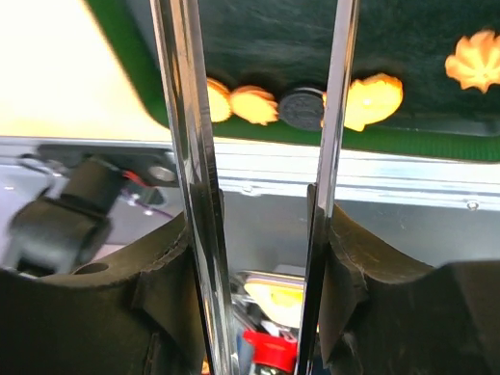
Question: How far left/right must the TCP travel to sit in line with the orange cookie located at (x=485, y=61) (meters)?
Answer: Right: 0.134 meters

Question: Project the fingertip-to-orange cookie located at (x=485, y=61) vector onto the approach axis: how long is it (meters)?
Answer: 0.109 meters

